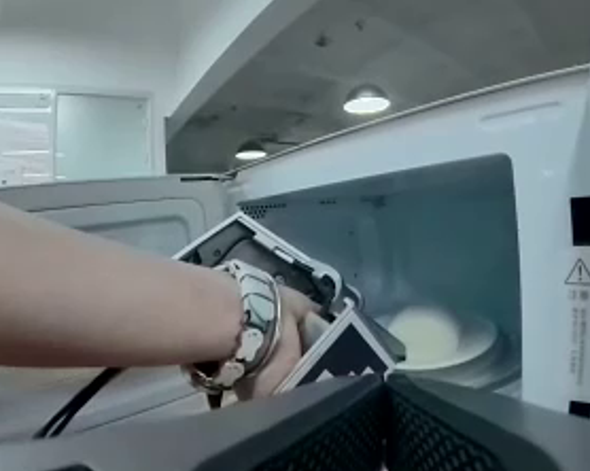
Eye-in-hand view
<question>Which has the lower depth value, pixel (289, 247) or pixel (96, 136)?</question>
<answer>pixel (289, 247)</answer>
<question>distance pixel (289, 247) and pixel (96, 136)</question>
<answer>3608 millimeters</answer>
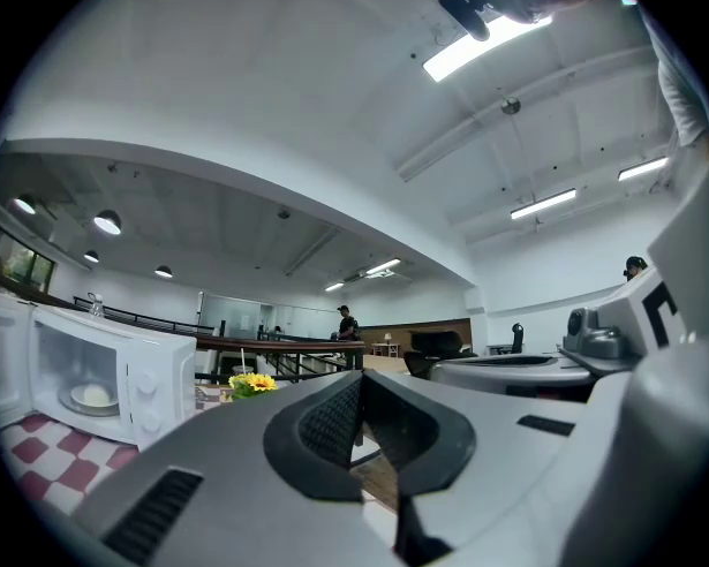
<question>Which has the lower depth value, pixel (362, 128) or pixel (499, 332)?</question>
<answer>pixel (362, 128)</answer>
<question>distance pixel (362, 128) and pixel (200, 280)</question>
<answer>5102 millimeters</answer>
